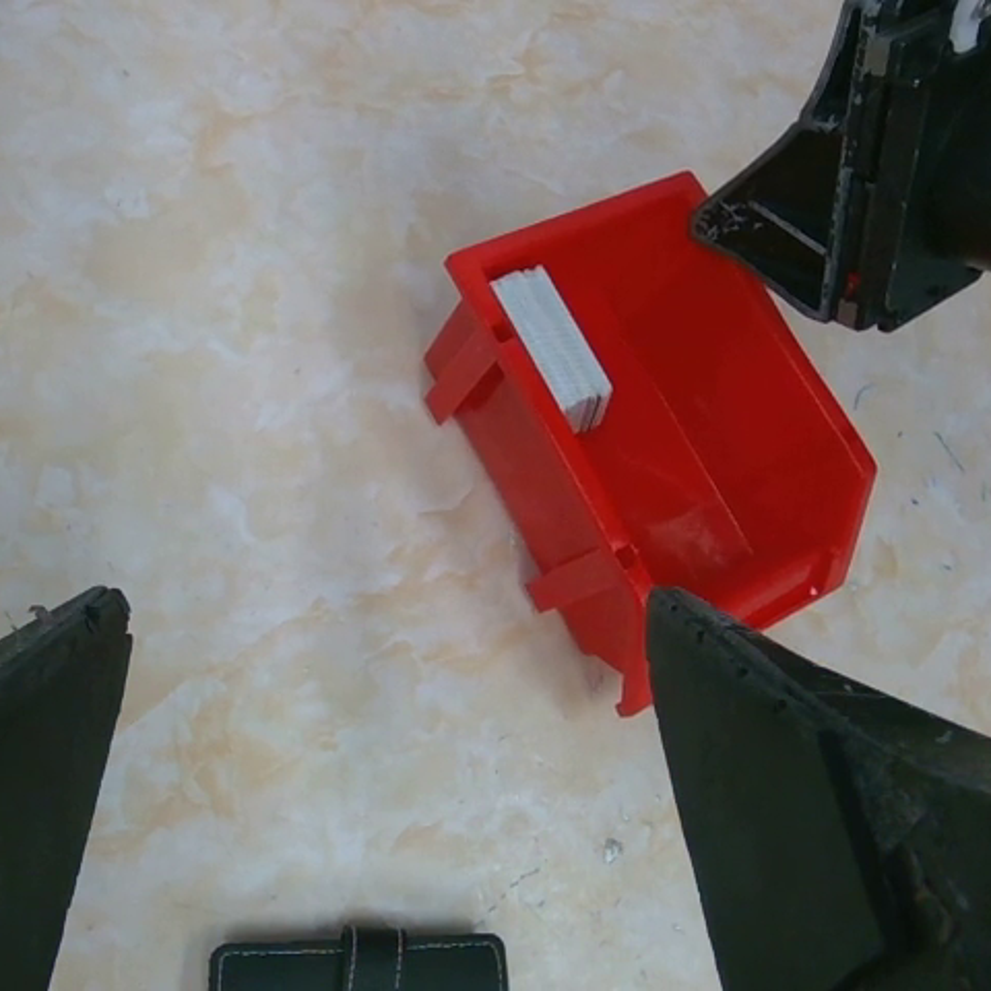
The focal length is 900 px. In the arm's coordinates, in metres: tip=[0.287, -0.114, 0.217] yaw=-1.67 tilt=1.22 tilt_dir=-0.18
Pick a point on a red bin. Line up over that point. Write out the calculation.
Red bin: at (700, 496)
Where the gripper would land: (269, 724)
Offset right in the picture ~ 0.186 m
Offset up in the picture ~ 0.101 m
Picture right, in the arm's axes = (cos(yaw), sin(yaw)) = (cos(-1.67), sin(-1.67)) = (-0.099, -0.995)
Picture up, in the arm's axes = (-sin(yaw), cos(yaw)) = (0.995, -0.099)
Move = offset right * picture right + offset up * picture up = 0.186 * (-0.099, -0.995) + 0.101 * (0.995, -0.099) = (0.082, -0.195) m
Target = tip + move = (0.287, -0.114) + (0.082, -0.195) = (0.369, -0.309) m
Distance to move = sqrt(0.082**2 + (-0.195)**2) = 0.212 m
Lined up before moving (within 0.02 m)? 0.212 >= 0.02, so no
